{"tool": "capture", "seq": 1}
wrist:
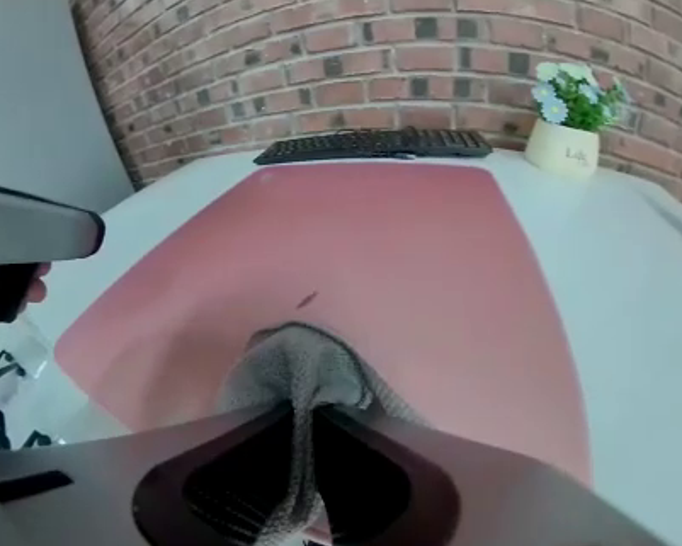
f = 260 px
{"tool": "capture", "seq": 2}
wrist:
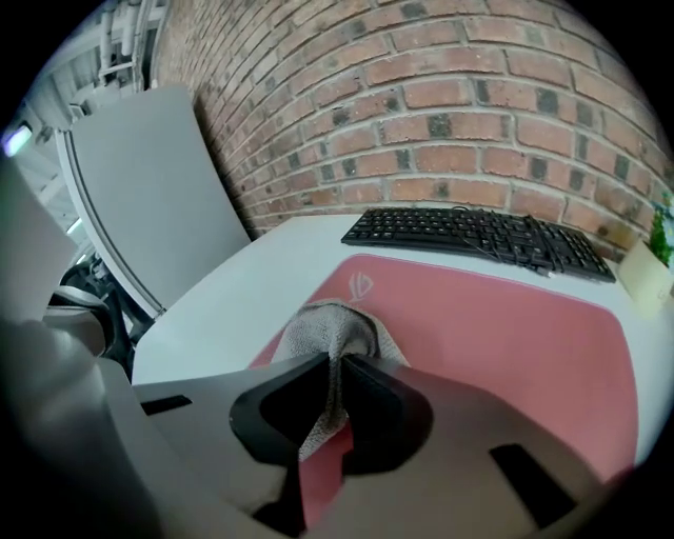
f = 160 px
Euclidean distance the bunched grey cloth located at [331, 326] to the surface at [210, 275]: 40 centimetres
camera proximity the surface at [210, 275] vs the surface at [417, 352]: the surface at [417, 352]
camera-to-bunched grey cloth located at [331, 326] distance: 11 centimetres
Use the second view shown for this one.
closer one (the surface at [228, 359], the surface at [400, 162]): the surface at [228, 359]
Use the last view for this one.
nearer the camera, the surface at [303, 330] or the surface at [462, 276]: the surface at [303, 330]
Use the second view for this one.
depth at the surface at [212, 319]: 21 centimetres
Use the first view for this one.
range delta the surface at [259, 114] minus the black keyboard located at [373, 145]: 13 centimetres
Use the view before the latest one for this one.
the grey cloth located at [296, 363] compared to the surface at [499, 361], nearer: the grey cloth located at [296, 363]
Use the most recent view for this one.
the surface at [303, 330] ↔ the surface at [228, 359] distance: 11 centimetres
